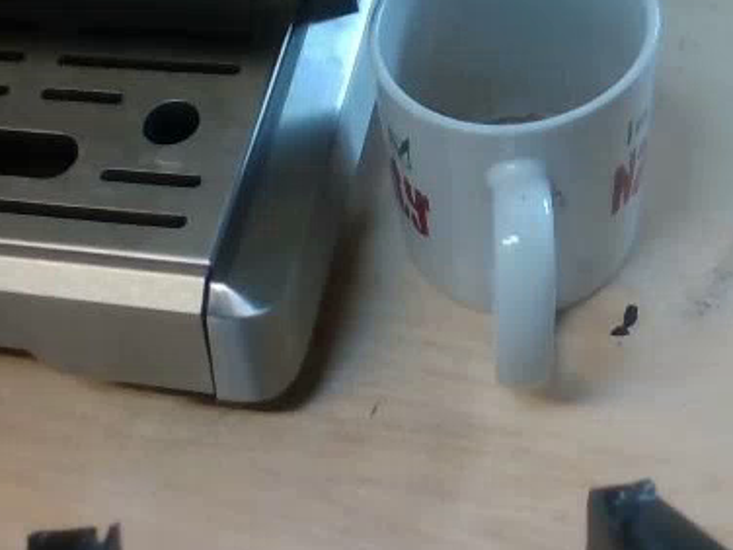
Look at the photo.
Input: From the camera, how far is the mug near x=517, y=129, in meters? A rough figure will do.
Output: 0.32 meters
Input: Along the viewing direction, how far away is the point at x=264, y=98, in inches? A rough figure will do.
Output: 15 inches
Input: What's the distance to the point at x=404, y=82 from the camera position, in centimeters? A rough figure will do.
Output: 37 centimeters
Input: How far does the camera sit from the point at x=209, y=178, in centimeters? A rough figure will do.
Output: 37 centimeters
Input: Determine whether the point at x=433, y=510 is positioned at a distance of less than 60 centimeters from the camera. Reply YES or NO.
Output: YES
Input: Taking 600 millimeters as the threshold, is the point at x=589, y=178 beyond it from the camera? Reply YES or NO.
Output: NO
